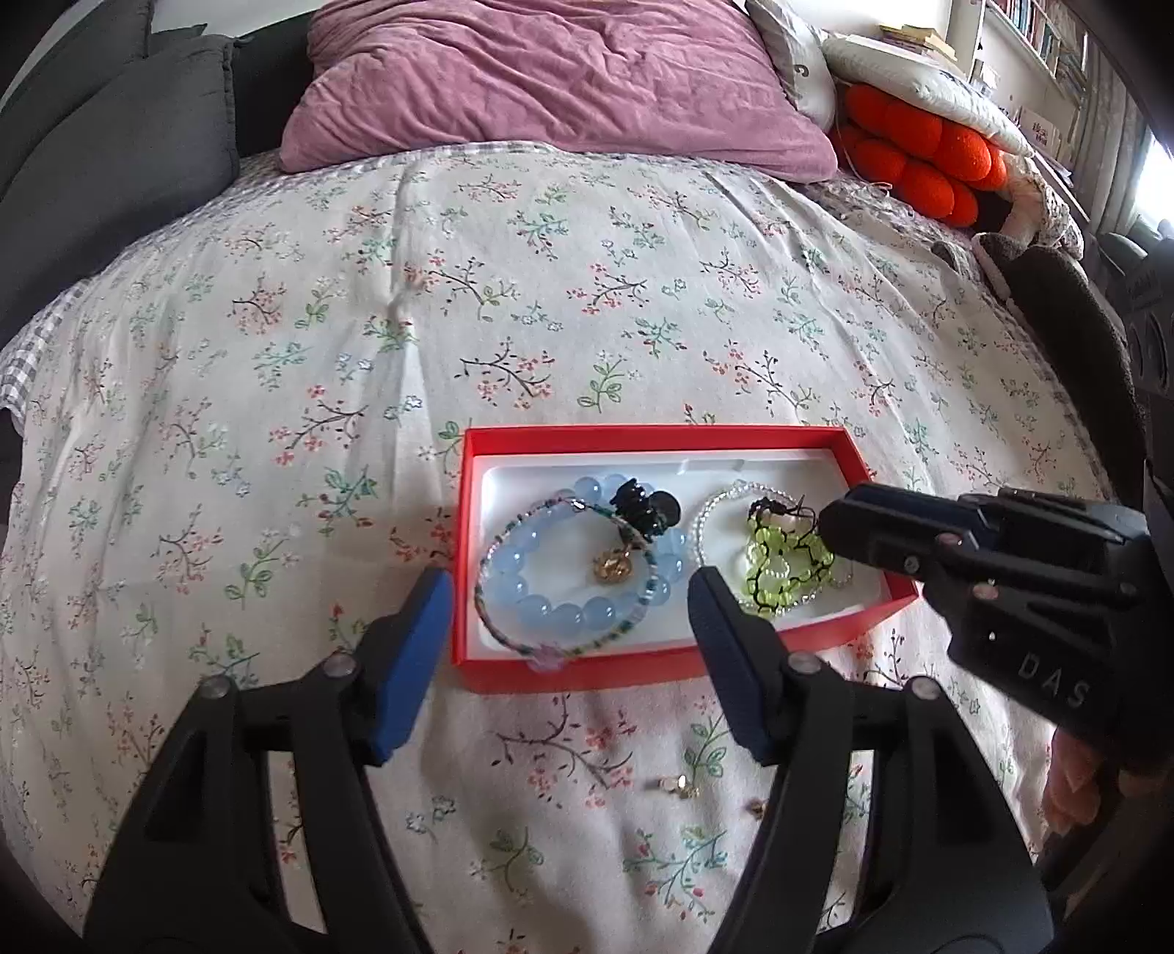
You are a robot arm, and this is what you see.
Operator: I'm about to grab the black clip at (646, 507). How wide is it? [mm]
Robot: Around 25mm across.
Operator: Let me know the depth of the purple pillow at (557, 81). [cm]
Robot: About 42.1cm.
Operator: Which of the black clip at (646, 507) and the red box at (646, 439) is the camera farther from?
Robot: That's the red box.
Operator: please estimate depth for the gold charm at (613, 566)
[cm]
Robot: Estimated at 16.1cm.
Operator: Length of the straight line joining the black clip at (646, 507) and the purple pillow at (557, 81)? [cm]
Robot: They're about 56.5cm apart.
